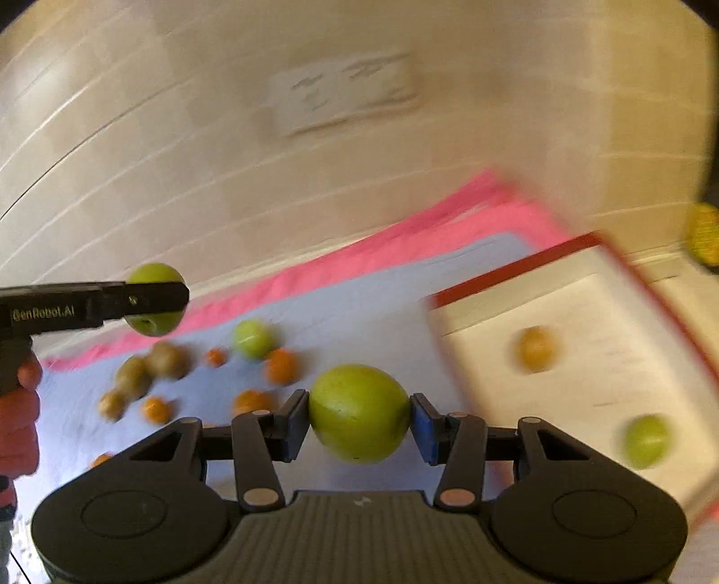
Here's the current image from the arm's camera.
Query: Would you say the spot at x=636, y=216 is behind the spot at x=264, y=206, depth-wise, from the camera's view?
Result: no
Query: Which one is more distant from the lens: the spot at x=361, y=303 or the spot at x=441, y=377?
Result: the spot at x=361, y=303
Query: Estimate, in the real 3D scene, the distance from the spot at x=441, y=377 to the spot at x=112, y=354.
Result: 54.2 centimetres
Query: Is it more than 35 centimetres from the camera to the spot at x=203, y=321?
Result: yes
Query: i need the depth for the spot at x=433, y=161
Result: 44.4 centimetres
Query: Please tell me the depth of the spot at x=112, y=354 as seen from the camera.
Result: 47.6 centimetres
